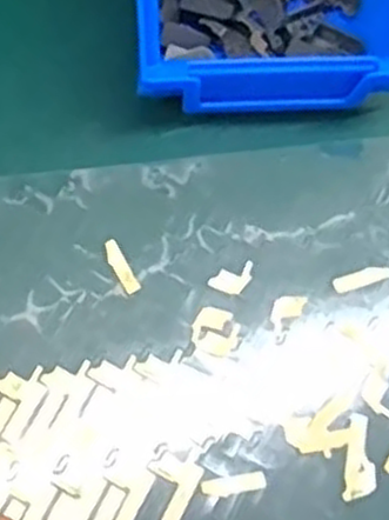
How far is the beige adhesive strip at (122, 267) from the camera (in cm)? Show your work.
Opposite edges: (105, 242), (135, 294)
Actual size ≈ 2.2 cm
Apparent size = sqrt((135 - 105)^2 + (294 - 242)^2) = 60 px
Focal length ≈ 860 px
Distance = focal length * actual size / apparent size = 860 * 2.2 / 60 = 31.5 cm
